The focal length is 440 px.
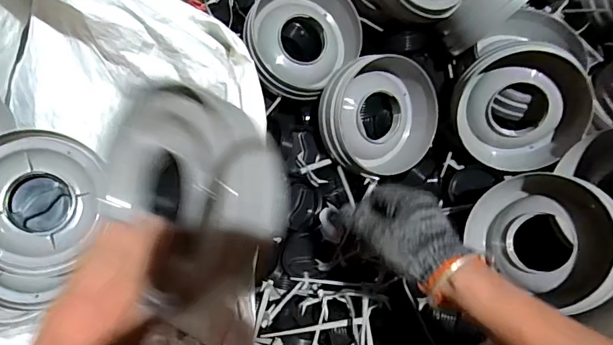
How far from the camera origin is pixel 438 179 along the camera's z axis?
63.5 cm

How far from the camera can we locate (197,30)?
0.53 metres

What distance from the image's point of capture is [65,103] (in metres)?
0.57

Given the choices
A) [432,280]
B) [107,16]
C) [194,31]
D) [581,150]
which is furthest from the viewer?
[581,150]

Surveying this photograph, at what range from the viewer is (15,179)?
18.41 inches

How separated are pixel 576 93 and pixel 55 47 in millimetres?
669

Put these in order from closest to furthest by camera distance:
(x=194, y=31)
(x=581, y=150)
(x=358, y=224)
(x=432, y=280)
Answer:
(x=432, y=280)
(x=358, y=224)
(x=194, y=31)
(x=581, y=150)

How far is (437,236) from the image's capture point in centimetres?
37.4

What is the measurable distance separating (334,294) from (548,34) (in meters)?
0.50

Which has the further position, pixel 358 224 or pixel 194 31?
pixel 194 31

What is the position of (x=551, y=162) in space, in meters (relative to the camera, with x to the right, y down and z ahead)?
(0.323, -0.012, 0.610)

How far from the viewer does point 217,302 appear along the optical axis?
483 millimetres

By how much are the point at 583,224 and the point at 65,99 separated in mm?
638

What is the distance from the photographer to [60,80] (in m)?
0.57

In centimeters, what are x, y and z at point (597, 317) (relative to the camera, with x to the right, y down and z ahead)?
(32.1, 16.2, 50.2)

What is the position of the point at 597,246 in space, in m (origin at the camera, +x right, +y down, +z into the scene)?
(0.300, 0.078, 0.474)

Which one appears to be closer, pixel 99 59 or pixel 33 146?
pixel 33 146

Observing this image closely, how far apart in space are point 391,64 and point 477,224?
0.842 feet

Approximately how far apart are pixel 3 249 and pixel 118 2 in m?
0.29

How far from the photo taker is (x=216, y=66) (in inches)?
18.35

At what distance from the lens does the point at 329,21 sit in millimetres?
666

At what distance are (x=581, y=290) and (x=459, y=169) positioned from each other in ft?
0.71
